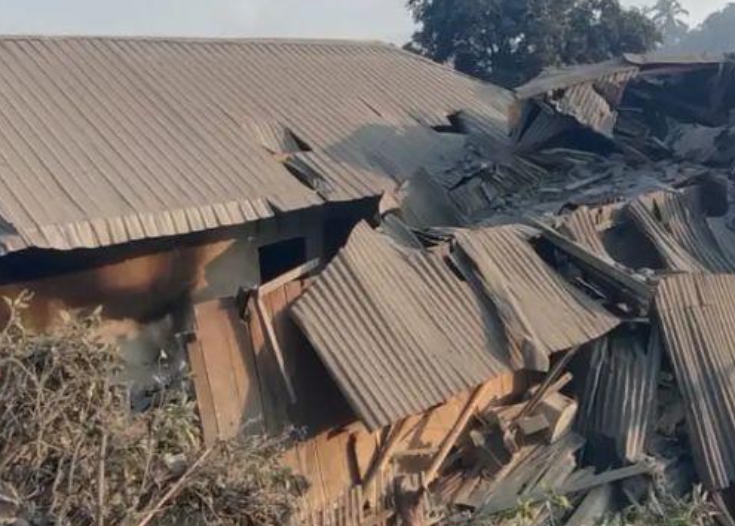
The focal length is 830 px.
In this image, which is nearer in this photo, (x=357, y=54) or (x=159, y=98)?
(x=159, y=98)

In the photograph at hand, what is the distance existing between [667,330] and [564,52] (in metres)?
13.2

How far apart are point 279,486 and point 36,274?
14.0 ft

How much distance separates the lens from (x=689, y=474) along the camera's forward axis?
7.26 meters

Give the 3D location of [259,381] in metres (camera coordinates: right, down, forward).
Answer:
(-0.75, 0.82, 5.72)

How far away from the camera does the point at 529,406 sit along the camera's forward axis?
7.00 meters

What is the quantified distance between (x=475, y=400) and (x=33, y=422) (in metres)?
3.79

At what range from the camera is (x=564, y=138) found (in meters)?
12.2

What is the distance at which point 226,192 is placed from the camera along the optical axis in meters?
8.63

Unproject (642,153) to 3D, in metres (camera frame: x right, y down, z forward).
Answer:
(3.90, -1.56, 11.94)

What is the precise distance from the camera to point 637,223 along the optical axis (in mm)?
9058

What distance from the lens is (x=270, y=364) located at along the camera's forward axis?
579 centimetres

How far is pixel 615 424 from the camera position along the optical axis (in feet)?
23.4

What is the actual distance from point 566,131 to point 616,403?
581 centimetres

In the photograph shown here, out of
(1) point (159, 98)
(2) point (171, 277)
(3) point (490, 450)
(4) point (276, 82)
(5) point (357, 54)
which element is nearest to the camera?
(3) point (490, 450)

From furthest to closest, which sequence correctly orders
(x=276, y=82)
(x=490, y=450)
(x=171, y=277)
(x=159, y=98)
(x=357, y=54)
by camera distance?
(x=357, y=54) > (x=276, y=82) > (x=159, y=98) > (x=171, y=277) > (x=490, y=450)

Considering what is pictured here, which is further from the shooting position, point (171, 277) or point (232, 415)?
point (171, 277)

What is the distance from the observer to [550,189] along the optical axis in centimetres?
1106

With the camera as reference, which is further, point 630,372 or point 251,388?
point 630,372

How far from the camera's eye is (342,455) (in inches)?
240

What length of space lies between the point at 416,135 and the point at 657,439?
6.03 meters

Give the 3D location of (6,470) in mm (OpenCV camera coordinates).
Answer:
(-1662, 954, 3766)

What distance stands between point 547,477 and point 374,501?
1477 millimetres
